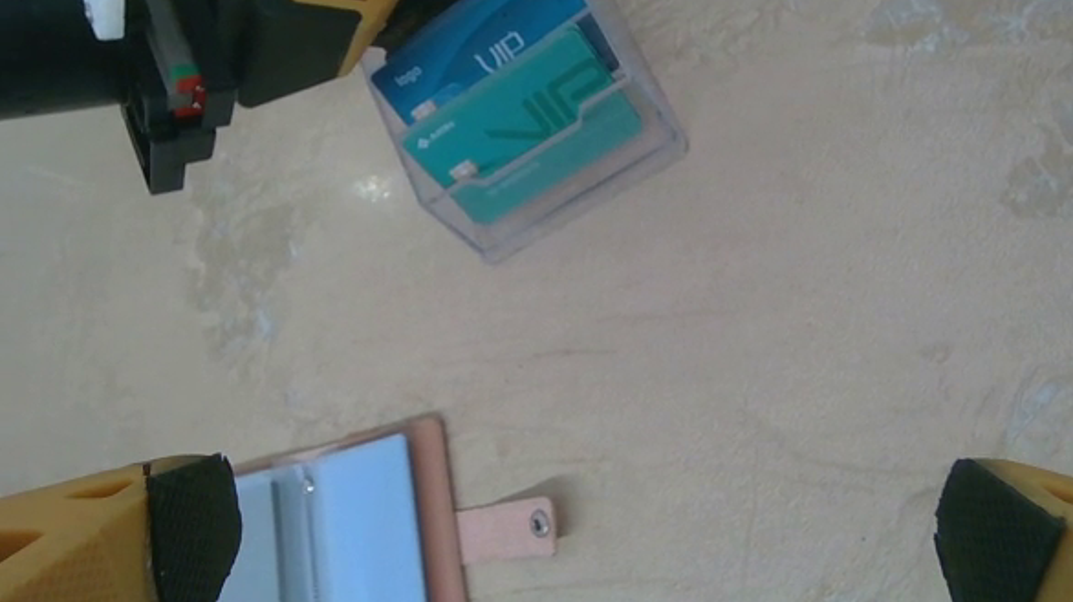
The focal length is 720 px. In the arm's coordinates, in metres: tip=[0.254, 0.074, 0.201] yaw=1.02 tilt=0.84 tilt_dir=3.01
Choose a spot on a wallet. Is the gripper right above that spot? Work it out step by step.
Wallet: pixel (365, 548)
Spot straight below the gripper: (806, 459)
Error right in the image ≈ -0.190 m
Error up in the image ≈ -0.040 m
Image right, in the arm's axes = (cos(yaw), sin(yaw)) = (cos(1.02), sin(1.02)) = (0.523, 0.852)
Image up, in the arm's axes = (-sin(yaw), cos(yaw)) = (-0.852, 0.523)
Move = error right * image right + error up * image up = -0.190 * (0.523, 0.852) + (-0.040) * (-0.852, 0.523) = (-0.065, -0.183) m
Goal = tip + move = (0.254, 0.074) + (-0.065, -0.183) = (0.189, -0.109) m
Distance to move = sqrt((-0.065)^2 + (-0.183)^2) = 0.194 m
Lined up (within 0.02 m)? 0.194 >= 0.02, so no
